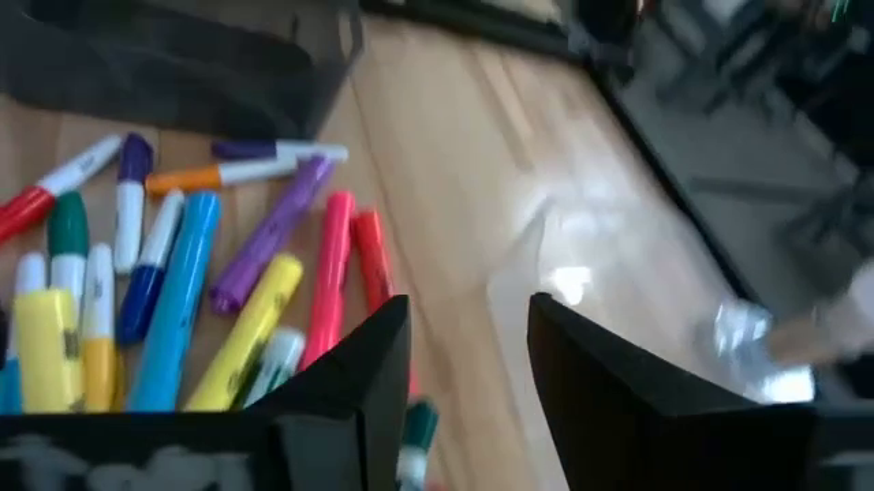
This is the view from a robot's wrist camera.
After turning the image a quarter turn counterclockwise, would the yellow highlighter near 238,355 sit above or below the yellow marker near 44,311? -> above
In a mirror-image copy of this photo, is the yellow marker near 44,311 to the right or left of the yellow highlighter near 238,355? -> right
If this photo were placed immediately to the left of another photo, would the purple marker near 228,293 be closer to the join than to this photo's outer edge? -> no
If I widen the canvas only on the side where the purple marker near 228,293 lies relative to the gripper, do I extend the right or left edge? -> left
